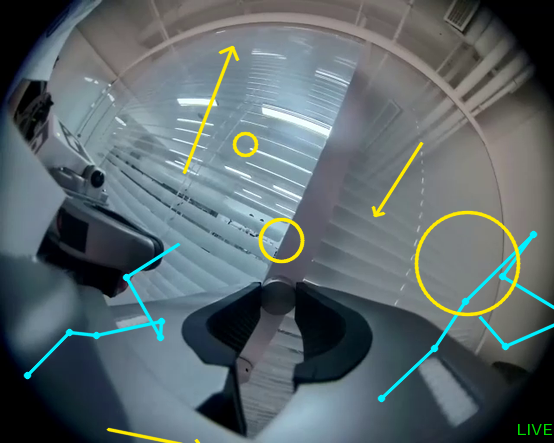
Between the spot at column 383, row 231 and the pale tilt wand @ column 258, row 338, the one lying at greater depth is the spot at column 383, row 231.
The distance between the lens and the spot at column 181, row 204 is 6.3 inches.
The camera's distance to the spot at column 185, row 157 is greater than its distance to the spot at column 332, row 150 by 2.1 inches.
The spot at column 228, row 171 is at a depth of 6.6 inches.
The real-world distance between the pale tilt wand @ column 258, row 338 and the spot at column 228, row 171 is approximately 8.1 inches.
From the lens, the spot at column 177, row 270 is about 5.6 inches away.
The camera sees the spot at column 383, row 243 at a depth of 5.5 inches.
